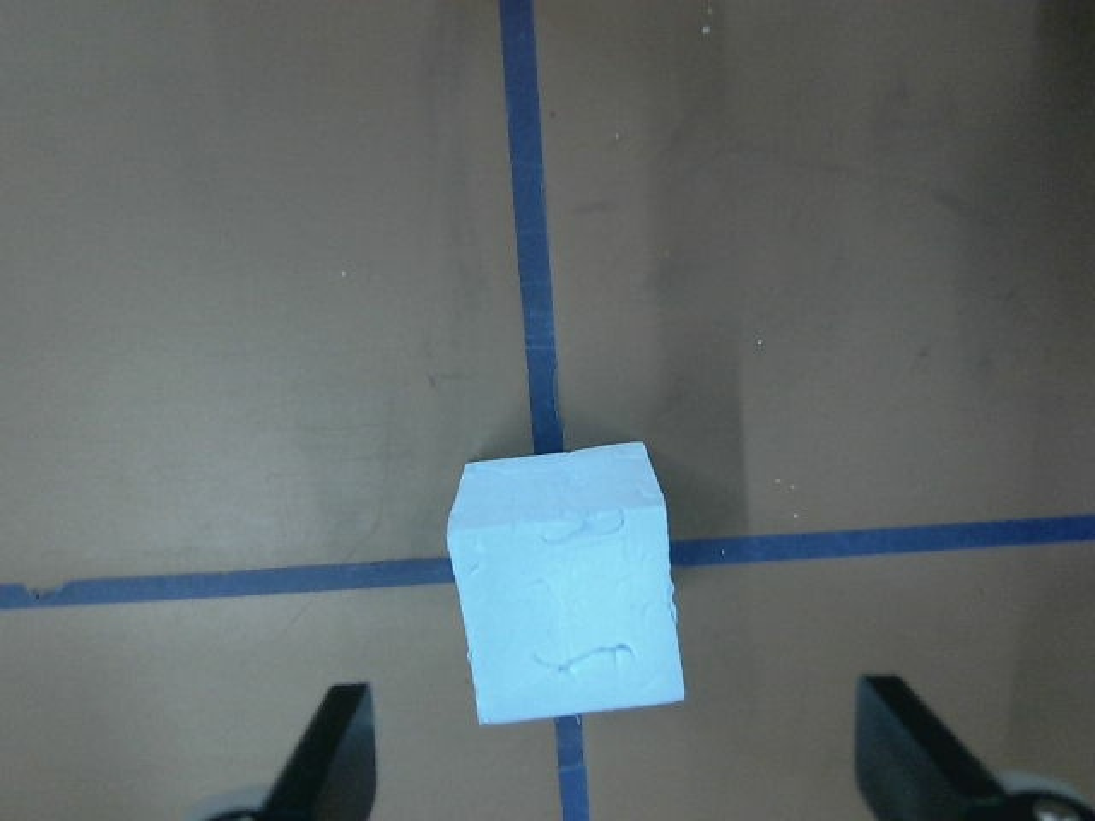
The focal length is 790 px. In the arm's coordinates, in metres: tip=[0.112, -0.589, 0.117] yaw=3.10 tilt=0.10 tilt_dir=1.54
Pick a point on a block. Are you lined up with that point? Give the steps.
Block: pixel (560, 534)
Where the gripper would land: (596, 583)
Offset right in the image ~ -0.010 m
Offset up in the image ~ 0.015 m
Image right, in the arm's axes = (cos(yaw), sin(yaw)) = (cos(3.10), sin(3.10)) = (-0.999, 0.042)
Image up, in the arm's axes = (-sin(yaw), cos(yaw)) = (-0.042, -0.999)
Move = offset right * image right + offset up * image up = -0.010 * (-0.999, 0.042) + 0.015 * (-0.042, -0.999) = (0.009, -0.015) m
Goal = tip + move = (0.112, -0.589) + (0.009, -0.015) = (0.121, -0.604) m
Length of the move = sqrt(0.009**2 + (-0.015)**2) = 0.017 m
Lined up (within 0.02 m)? 0.017 < 0.02, so yes
